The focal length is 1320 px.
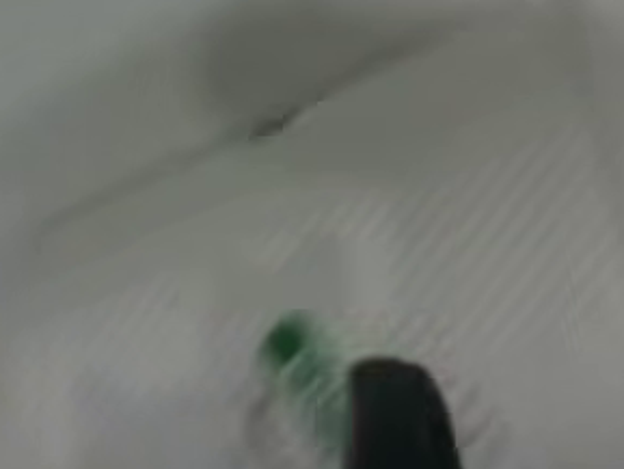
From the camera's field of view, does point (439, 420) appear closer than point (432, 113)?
Yes

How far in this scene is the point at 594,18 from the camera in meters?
0.308

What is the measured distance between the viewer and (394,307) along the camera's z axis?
0.311 m

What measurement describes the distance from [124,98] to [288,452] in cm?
9.2

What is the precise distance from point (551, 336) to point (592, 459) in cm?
2.9

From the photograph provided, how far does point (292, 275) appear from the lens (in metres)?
0.310

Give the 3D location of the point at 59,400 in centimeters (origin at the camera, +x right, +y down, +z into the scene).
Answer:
(-6.0, 4.0, 31.4)

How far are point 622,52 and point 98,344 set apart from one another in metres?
0.139

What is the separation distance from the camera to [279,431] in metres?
0.313

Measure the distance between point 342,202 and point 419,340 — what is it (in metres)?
0.037

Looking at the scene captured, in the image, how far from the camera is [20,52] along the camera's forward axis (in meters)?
0.311

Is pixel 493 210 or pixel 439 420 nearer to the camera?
pixel 439 420

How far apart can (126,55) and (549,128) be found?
0.100 metres

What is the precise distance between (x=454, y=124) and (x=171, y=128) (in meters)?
0.066

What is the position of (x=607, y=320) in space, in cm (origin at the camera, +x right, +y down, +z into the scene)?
(6.7, 1.9, 31.1)

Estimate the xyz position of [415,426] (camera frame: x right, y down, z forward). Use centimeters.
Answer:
(0.8, 1.6, 11.2)

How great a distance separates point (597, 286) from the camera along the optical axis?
311 mm

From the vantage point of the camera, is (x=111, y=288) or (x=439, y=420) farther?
(x=111, y=288)

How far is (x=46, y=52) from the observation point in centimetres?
31.1

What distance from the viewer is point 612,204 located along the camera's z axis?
0.310 meters

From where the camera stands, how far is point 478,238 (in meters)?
0.309
